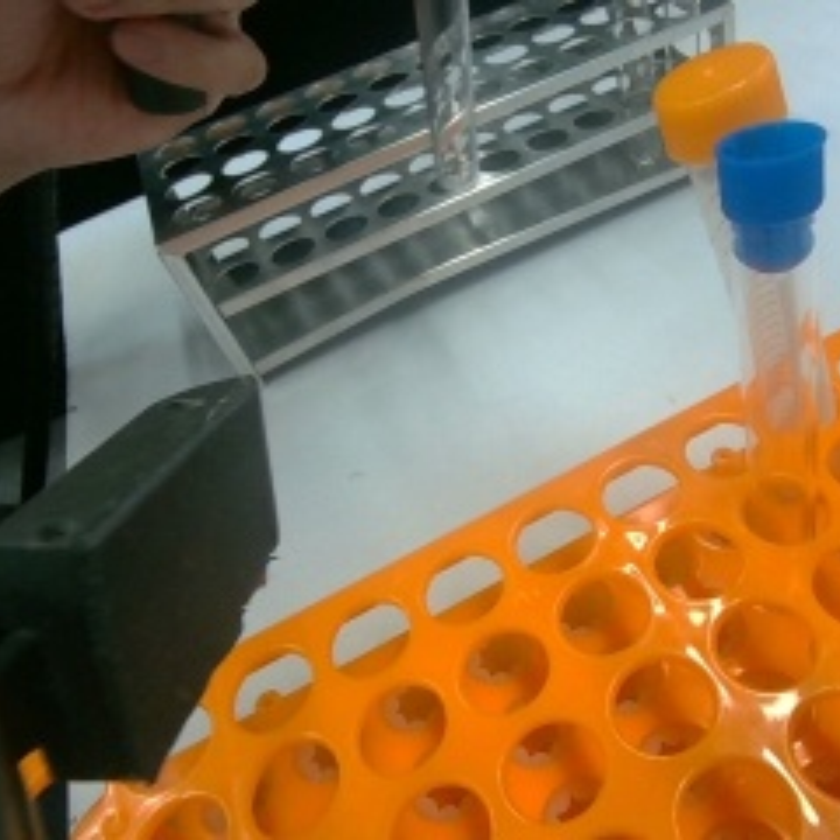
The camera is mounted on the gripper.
the blue cap length estimate: 2.2 cm.
the blue cap width estimate: 1.5 cm.
the orange rack at (645, 670) depth (from camera): 14.4 cm.
